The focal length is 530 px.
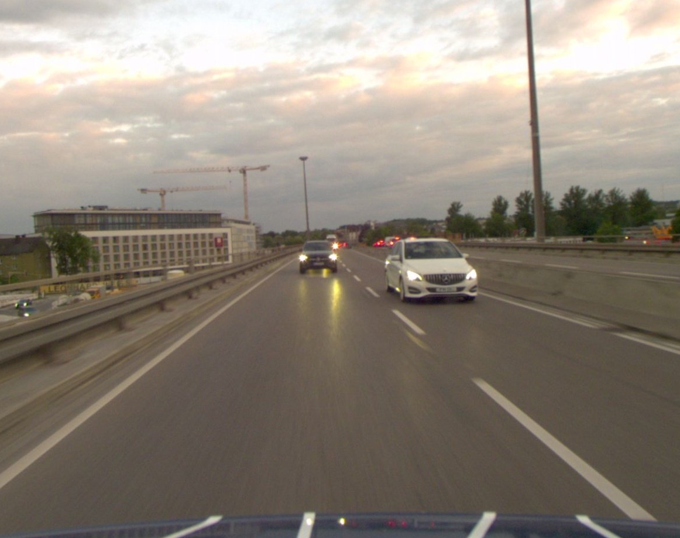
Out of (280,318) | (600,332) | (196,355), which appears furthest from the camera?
(280,318)

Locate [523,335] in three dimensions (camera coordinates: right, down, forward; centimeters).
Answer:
(297, 108, 903)

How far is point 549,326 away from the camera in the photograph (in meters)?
9.76

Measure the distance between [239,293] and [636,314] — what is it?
1142 cm

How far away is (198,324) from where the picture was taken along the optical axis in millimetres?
11034

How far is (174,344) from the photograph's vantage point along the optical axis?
888 cm

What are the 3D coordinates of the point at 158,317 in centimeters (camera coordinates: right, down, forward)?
(-376, 98, 1069)

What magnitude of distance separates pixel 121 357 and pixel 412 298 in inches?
356

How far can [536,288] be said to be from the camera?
46.4 ft

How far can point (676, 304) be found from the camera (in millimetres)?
8792

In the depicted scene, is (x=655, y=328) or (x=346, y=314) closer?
(x=655, y=328)

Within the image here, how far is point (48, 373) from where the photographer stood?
240 inches

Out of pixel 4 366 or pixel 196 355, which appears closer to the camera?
pixel 4 366

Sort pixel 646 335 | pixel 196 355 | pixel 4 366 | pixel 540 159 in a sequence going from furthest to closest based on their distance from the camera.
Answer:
pixel 540 159, pixel 646 335, pixel 196 355, pixel 4 366

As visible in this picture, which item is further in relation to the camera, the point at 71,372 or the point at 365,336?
the point at 365,336

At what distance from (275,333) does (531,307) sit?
6.21 metres

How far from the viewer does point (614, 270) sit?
67.1ft

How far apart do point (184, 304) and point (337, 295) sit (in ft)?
15.7

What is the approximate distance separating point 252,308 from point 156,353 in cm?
515

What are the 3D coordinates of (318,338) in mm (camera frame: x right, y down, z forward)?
(-417, 1153, 9072)

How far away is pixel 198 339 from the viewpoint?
9327mm

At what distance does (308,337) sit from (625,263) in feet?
66.4

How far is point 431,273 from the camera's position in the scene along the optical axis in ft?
45.9
